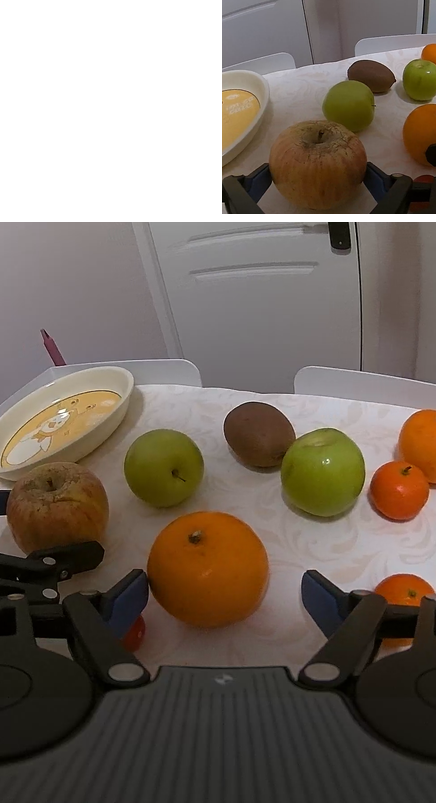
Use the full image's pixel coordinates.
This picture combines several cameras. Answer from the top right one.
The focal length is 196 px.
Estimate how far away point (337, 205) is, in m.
0.125
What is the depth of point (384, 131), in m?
0.206
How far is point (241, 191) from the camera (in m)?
0.083
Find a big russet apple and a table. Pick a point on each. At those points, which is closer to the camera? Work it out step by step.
Big russet apple: pixel (318, 163), depth ~ 11.4 cm
Table: pixel (294, 87), depth ~ 28.7 cm
Comparison: 11.4 < 28.7
Closer: big russet apple
